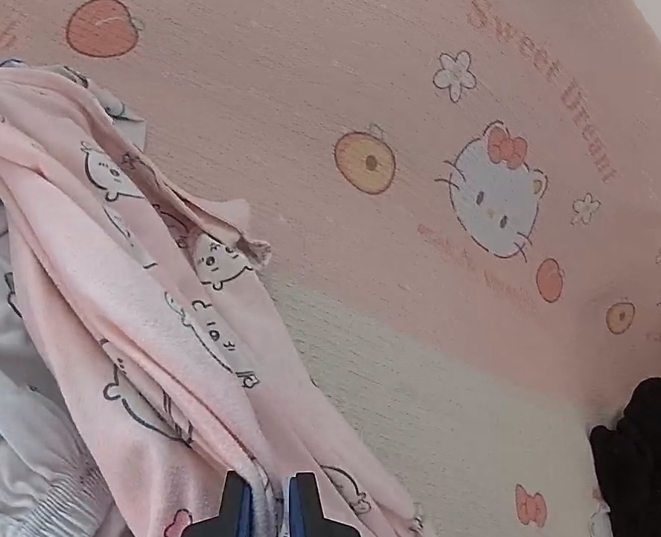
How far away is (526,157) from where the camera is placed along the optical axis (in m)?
0.460

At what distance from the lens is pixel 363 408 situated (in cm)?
28.4

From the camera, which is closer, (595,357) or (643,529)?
(643,529)

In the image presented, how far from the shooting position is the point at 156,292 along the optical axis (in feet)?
0.420

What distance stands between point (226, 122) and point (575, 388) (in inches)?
18.11

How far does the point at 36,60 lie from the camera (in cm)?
28.5

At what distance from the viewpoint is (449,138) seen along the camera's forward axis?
0.425 meters

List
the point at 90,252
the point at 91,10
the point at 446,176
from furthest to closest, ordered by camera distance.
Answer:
the point at 446,176
the point at 91,10
the point at 90,252

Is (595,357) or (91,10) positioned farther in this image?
(595,357)

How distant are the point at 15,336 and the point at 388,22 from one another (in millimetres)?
386

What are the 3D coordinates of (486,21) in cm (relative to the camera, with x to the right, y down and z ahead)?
(16.1, -25.2, 39.4)

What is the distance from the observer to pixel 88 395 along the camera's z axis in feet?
0.376

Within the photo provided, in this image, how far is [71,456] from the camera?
11.8 centimetres

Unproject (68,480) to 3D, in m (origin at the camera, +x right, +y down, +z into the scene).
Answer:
(-0.081, 0.063, 0.113)

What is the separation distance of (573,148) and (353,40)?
28.4cm

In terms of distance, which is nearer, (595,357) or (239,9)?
(239,9)

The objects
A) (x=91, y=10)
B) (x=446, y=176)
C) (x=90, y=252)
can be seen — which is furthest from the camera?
(x=446, y=176)

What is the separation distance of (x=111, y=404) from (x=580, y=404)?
514mm

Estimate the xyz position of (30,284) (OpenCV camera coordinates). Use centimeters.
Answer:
(-9.5, 0.1, 12.4)

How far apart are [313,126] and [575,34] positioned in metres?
0.333

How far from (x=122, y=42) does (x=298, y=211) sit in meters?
0.202

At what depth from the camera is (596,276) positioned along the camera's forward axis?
525 mm

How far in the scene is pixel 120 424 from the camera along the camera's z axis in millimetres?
111
